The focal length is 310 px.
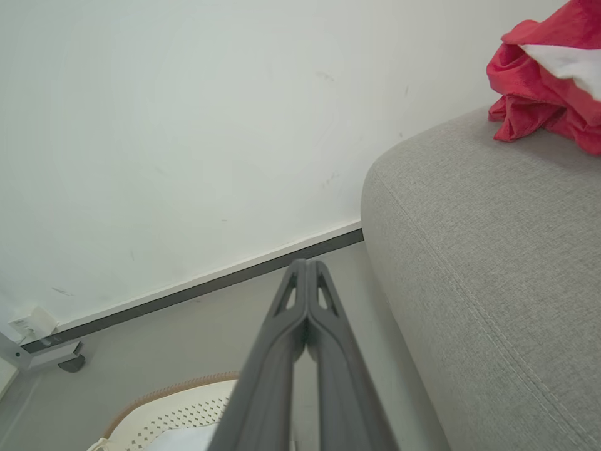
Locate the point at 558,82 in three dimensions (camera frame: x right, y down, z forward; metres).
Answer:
(0.223, -0.125, 0.259)

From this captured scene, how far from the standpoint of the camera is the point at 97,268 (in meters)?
0.859

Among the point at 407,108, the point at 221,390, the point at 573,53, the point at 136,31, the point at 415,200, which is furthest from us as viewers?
the point at 407,108

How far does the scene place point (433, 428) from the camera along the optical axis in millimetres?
433

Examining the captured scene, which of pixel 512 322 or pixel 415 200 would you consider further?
pixel 415 200

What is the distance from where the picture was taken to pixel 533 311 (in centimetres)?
20.2

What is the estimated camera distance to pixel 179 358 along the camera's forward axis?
74.5 centimetres

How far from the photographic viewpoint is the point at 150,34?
23.82 inches

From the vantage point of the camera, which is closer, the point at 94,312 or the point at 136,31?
the point at 136,31

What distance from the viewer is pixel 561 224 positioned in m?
0.231

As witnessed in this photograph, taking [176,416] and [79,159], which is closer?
[176,416]

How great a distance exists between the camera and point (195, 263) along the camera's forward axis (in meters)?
0.874

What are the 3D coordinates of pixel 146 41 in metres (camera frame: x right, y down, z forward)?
(-0.294, -0.351, 0.610)

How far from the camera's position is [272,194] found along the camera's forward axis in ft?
2.574

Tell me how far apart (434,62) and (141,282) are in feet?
3.055

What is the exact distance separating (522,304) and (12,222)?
41.53 inches

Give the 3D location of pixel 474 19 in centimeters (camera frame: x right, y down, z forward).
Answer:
(34.7, -41.4, 61.7)

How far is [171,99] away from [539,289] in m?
0.703

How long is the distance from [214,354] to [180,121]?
1.757 feet

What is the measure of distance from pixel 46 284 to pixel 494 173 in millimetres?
1110

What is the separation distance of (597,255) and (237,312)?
745mm

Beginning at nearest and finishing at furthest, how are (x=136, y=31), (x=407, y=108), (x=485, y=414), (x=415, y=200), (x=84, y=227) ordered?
1. (x=485, y=414)
2. (x=415, y=200)
3. (x=136, y=31)
4. (x=407, y=108)
5. (x=84, y=227)

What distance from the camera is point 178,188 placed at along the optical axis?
29.97 inches
